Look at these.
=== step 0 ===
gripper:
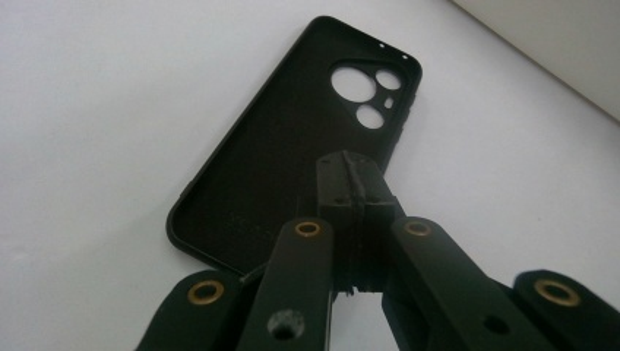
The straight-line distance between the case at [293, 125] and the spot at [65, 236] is 11.4 cm.
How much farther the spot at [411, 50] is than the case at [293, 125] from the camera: 5.4 cm.
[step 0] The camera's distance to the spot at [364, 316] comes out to 13.9 cm.
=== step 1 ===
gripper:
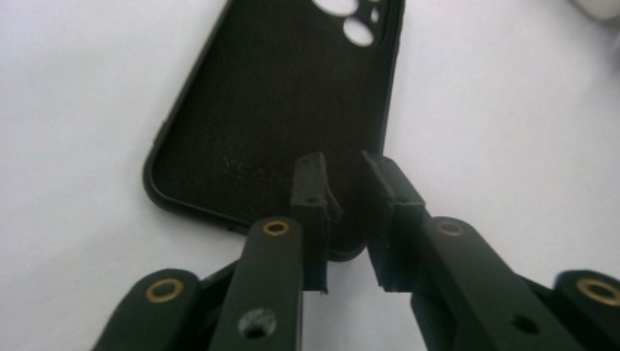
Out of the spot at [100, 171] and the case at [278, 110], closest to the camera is the spot at [100, 171].
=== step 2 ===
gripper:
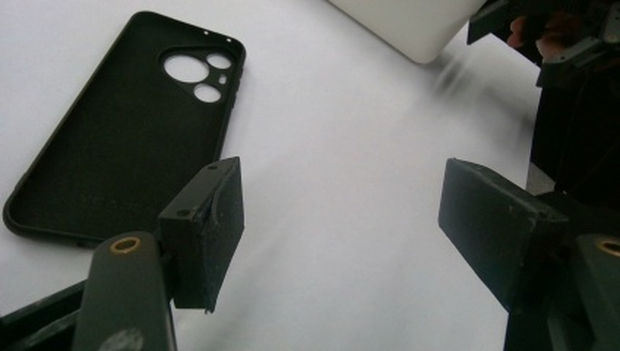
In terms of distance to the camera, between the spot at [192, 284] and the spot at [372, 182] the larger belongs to the spot at [372, 182].
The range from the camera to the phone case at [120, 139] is 17.1 cm.
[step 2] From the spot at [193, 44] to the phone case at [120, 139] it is 9.7 cm.
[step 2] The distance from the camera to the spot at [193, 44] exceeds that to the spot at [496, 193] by 15.0 cm.
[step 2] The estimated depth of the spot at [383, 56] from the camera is 32.6 cm.
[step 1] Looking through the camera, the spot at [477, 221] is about 14.5 cm away.
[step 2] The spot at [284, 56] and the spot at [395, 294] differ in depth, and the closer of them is the spot at [395, 294].
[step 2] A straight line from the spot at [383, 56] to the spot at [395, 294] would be 24.1 cm long.
